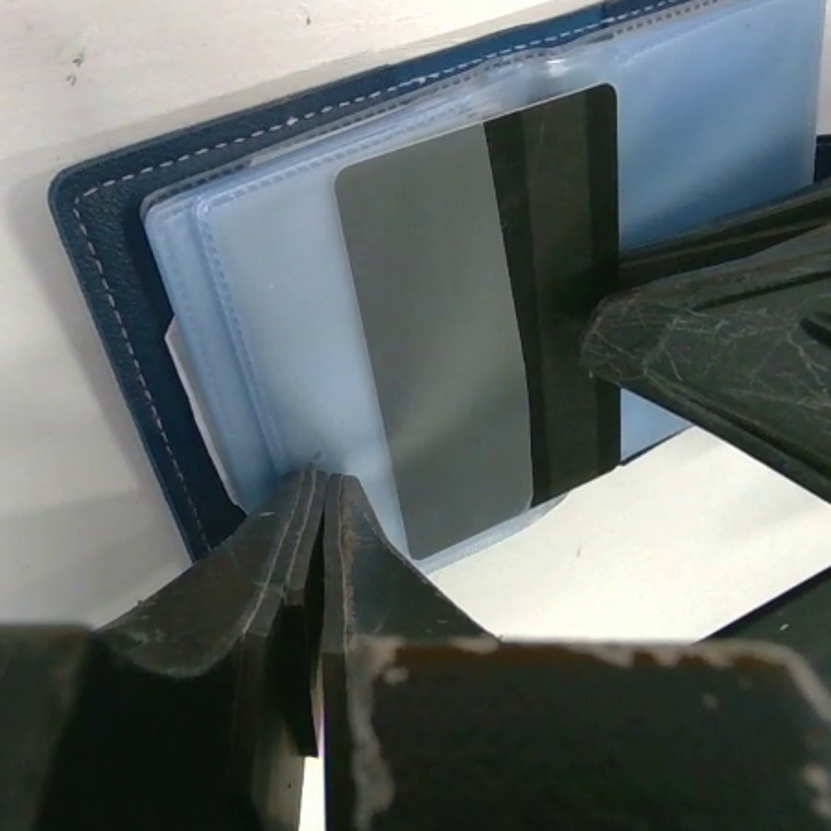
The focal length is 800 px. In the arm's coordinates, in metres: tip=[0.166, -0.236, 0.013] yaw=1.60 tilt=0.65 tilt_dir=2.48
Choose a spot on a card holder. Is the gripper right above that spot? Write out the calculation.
Card holder: at (704, 43)
Going straight down, the gripper lands at: (309, 469)
Offset right in the picture ~ 0.073 m
Offset up in the picture ~ 0.076 m
Picture right, in the arm's axes = (cos(yaw), sin(yaw)) = (cos(1.60), sin(1.60)) = (-0.029, 1.000)
Picture up, in the arm's axes = (-sin(yaw), cos(yaw)) = (-1.000, -0.029)
Move = offset right * picture right + offset up * picture up = 0.073 * (-0.029, 1.000) + 0.076 * (-1.000, -0.029) = (-0.078, 0.071) m
New position = tip + move = (0.166, -0.236) + (-0.078, 0.071) = (0.088, -0.165) m
Distance to move = sqrt((-0.078)**2 + 0.071**2) = 0.105 m
Lined up (within 0.02 m)? 0.105 >= 0.02, so no
